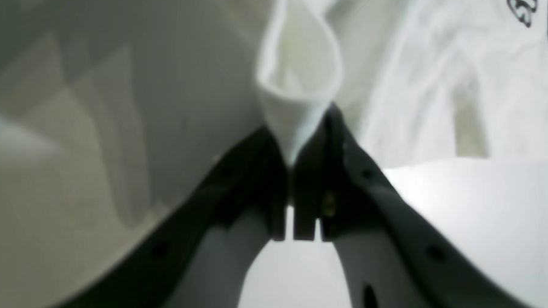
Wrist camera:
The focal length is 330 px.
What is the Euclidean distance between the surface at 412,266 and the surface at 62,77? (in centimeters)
approx. 11.3 cm
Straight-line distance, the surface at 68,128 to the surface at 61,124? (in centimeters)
approx. 0.2 cm
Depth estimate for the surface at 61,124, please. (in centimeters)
approx. 10.9 cm
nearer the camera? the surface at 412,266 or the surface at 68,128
the surface at 412,266
